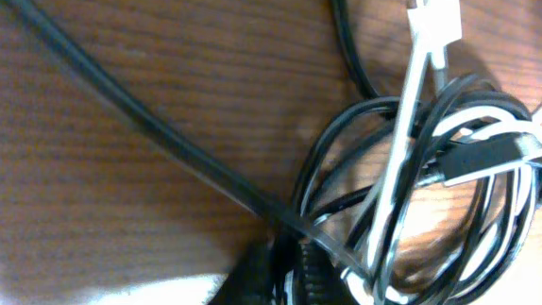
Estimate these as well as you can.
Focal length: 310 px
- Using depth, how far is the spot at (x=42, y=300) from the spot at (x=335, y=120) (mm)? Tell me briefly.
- 90 millimeters or so.
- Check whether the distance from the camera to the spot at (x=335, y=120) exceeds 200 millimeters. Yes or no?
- no
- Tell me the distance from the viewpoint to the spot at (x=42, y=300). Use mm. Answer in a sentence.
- I'd estimate 77 millimeters.
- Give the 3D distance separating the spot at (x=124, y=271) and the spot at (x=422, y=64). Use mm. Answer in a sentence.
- They're about 104 millimeters apart.
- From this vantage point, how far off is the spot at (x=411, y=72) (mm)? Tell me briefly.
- Around 90 millimeters.
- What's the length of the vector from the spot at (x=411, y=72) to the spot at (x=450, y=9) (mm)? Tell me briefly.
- Around 29 millimeters, point to point.
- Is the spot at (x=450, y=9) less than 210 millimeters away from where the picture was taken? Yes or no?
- yes
